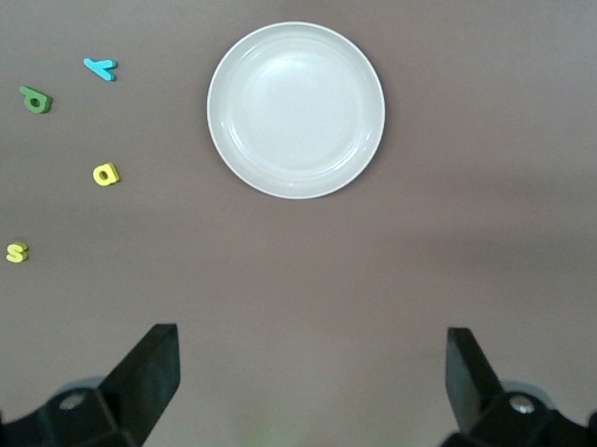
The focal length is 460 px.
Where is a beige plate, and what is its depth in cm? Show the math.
Location: (297, 111)
Edges: (206, 111), (385, 111)
Size in pixels = 385 − 206 = 179 px
Real size ≈ 20.0 cm
Depth = focal length × real size ÷ size in pixels = 460 × 20.0 ÷ 179 = 51.4 cm
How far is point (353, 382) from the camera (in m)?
0.611
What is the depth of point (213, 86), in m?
0.503
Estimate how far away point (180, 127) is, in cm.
54.0
